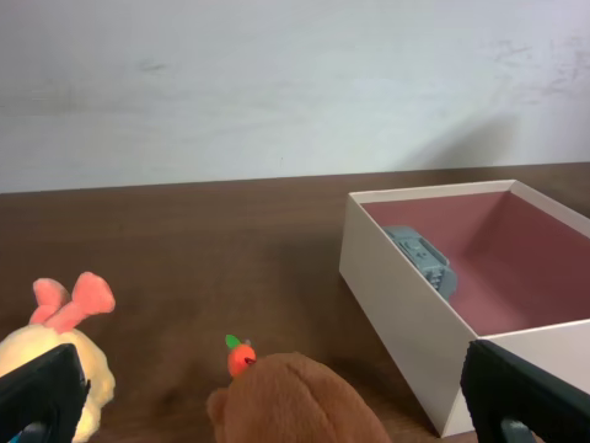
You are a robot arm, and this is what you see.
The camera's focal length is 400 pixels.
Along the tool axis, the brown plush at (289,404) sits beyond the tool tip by 60 millimetres.
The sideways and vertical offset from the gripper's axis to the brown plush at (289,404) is 6 millimetres to the right and 87 millimetres down.
